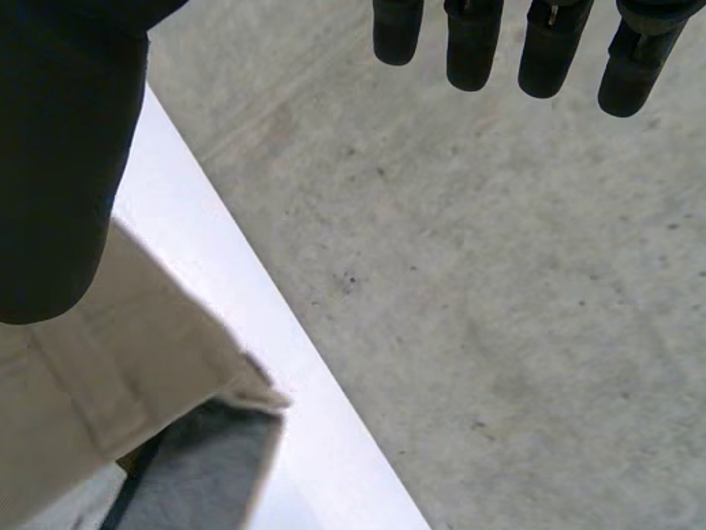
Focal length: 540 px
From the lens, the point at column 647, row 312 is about 48 centimetres away.
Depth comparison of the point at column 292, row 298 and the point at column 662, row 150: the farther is the point at column 292, row 298.
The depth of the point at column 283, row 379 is 50 centimetres.
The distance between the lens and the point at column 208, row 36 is 61 centimetres.
